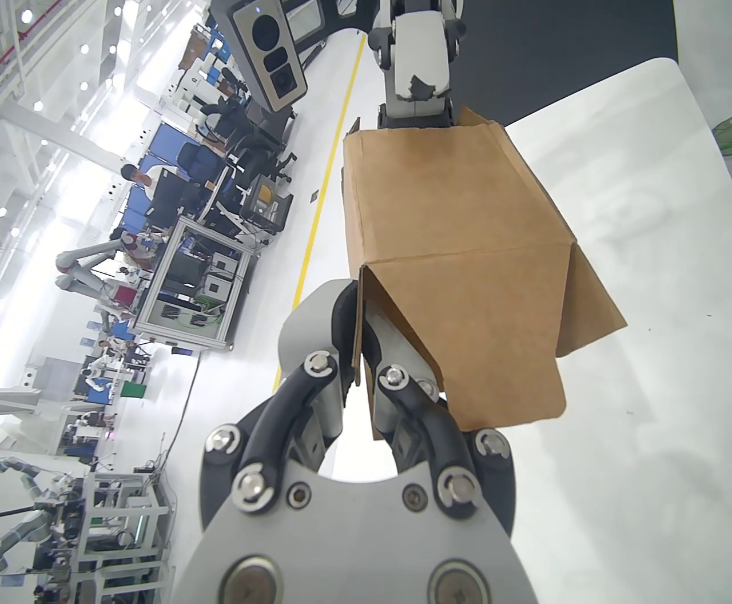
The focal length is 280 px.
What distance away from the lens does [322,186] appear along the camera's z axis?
2.601 meters

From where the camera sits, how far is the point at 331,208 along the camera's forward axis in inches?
91.37

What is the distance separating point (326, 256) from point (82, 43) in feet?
28.030

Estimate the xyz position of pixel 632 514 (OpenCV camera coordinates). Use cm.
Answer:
(28.2, 21.4, 24.5)

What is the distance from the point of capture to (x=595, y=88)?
0.399m

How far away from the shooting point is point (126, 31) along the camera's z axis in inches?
208.47

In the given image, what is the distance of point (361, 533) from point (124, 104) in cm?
934.4

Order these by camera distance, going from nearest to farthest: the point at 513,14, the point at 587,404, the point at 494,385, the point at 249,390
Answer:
the point at 494,385 < the point at 587,404 < the point at 513,14 < the point at 249,390

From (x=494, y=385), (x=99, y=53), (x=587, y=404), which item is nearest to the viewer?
(x=494, y=385)

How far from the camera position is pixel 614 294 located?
31.8 centimetres

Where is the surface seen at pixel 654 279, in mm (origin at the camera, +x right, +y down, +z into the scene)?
(346, -29, 292)

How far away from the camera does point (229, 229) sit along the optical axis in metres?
3.121

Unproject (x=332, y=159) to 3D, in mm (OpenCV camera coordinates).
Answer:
(-232, -1412, 2632)

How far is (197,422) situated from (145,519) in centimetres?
108.5

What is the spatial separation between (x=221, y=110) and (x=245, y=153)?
0.593 metres

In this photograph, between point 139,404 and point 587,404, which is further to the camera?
point 139,404

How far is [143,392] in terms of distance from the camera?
5865 mm

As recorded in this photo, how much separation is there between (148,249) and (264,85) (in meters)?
3.747

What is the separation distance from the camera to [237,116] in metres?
3.371

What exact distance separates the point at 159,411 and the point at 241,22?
5.770 metres

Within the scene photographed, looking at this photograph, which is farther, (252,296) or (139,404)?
(139,404)

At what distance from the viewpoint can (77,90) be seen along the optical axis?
5.674 metres
